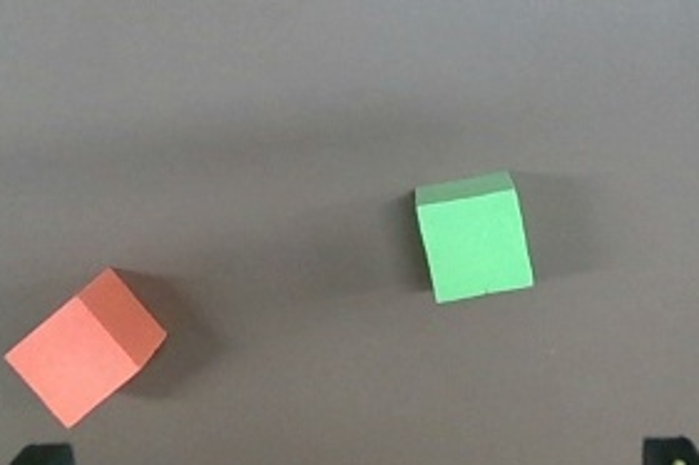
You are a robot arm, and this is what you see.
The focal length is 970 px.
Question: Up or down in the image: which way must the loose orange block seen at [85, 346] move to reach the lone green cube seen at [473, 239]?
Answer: up

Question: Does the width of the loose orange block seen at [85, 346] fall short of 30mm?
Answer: no

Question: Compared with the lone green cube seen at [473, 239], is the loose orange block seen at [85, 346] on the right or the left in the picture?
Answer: left

